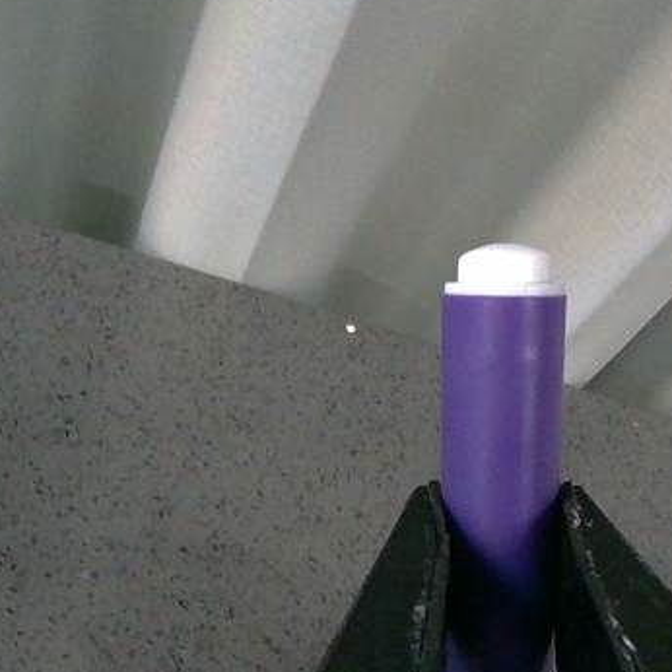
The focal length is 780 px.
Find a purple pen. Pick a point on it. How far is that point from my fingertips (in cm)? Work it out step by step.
Where the fingertips would meet: pixel (487, 517), depth ≈ 10.2 cm
Purple pen: pixel (502, 303), depth ≈ 8.7 cm
Ahead = object depth − fingertip depth = 8.7 − 10.2 = -1.5 cm
Right of the fingertips ≈ 0.0 cm
Down from the fingertips ≈ -2.7 cm
Straight-line distance = √(ahead² + right² + down²) = √((-1.5)² + 0.0² + (-2.7)²) = 3.1 cm
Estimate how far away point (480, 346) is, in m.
0.088
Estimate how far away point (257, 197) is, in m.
0.305
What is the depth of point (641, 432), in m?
0.412
